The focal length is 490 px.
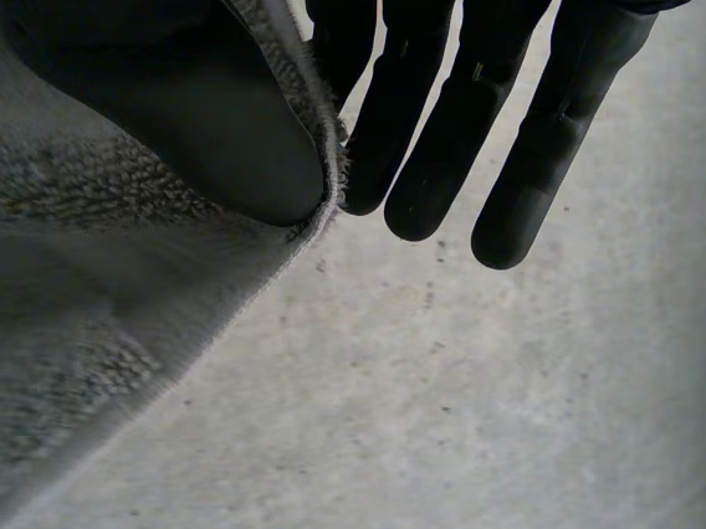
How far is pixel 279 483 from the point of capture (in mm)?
625

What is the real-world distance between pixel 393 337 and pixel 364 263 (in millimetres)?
114

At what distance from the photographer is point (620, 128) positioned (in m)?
0.84

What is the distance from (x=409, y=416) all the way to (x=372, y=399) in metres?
0.07

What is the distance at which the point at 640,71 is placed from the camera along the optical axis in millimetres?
848

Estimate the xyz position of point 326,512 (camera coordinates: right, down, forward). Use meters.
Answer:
(-0.036, 0.334, 0.663)

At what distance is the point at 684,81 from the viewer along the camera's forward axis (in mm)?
906

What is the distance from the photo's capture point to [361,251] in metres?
0.64

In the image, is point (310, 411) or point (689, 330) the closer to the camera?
point (310, 411)

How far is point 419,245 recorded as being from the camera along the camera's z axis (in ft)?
2.23

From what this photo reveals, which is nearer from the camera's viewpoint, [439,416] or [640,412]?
[439,416]

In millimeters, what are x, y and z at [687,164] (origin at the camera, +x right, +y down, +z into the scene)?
(653, -195, 943)

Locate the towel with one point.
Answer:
(82, 330)

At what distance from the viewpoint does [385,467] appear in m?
0.70

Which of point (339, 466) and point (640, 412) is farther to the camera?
point (640, 412)

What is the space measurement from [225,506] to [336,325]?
0.26 m

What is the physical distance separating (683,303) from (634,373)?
18.8cm

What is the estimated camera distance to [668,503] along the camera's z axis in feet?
3.46
